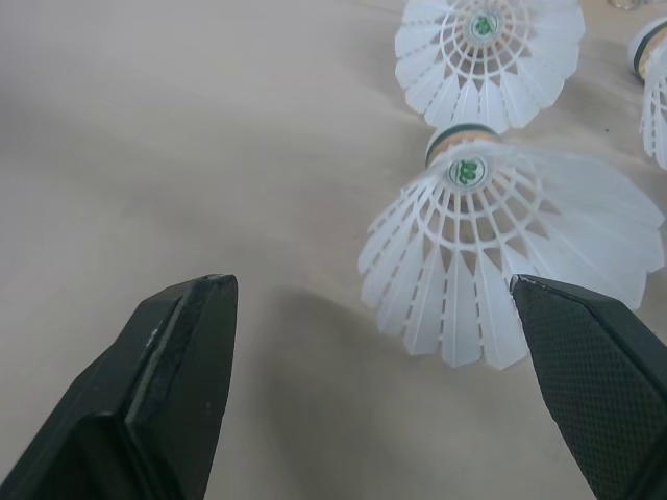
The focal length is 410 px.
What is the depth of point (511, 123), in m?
0.182
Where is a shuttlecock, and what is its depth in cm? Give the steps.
Location: (496, 210)
Opposite edges: (376, 219), (641, 296)
Span in pixels = √((641 − 376)² + (296 − 219)²) = 276 px
True span ≈ 8.4 cm
Depth = focal length × true span ÷ span in pixels = 410 × 8.4 ÷ 276 = 12.5 cm
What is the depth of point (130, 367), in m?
0.059
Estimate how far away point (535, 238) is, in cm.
13.1
